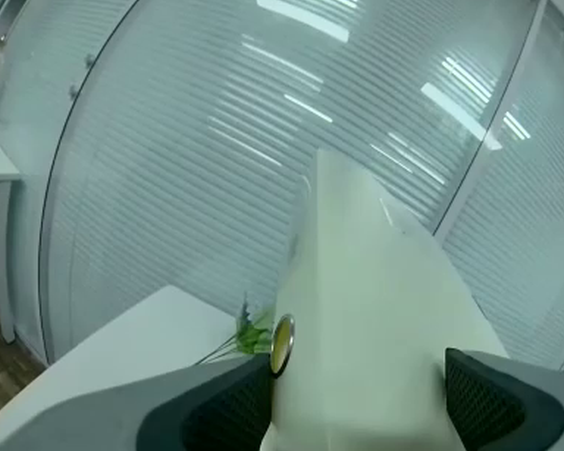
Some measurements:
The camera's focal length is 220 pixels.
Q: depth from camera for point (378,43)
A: 17.3 inches
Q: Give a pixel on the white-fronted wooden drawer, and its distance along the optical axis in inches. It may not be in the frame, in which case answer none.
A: none
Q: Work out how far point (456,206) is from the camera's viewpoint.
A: 17.6 inches
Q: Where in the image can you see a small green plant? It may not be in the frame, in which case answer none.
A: (251,337)
